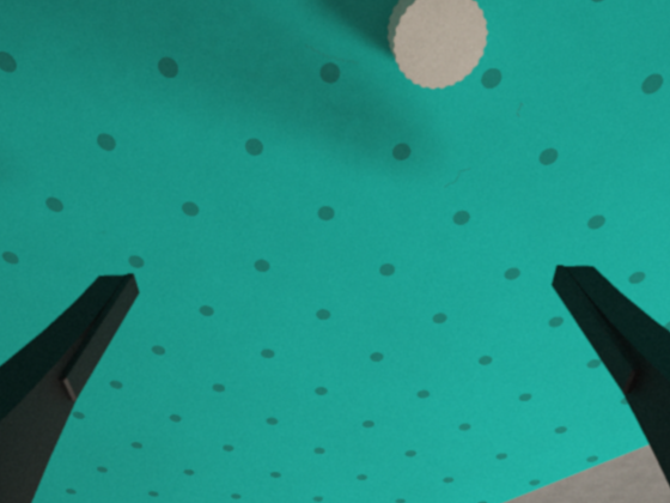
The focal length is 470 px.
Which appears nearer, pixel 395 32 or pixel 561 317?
pixel 395 32

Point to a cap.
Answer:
(437,35)

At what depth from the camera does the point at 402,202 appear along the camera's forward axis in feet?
0.45

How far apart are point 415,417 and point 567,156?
120mm

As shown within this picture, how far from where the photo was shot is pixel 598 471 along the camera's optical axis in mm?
1633

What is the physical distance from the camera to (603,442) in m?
0.20

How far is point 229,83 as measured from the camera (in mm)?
118

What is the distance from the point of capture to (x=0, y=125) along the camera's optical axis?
0.12 m

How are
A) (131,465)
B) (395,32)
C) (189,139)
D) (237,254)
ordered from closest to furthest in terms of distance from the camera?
(395,32)
(189,139)
(237,254)
(131,465)

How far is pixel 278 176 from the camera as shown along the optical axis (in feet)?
0.44

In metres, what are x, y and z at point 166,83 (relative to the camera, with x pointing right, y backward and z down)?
(-0.043, -0.118, -0.043)

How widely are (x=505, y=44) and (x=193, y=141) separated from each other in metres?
0.08

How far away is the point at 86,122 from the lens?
0.12 m

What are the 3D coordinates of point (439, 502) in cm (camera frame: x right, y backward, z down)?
(5.2, -23.4, 12.4)

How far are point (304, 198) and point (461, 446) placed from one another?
0.455 feet

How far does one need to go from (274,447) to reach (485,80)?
6.74 inches

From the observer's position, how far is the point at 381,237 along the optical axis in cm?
14.5

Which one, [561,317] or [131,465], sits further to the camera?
[131,465]
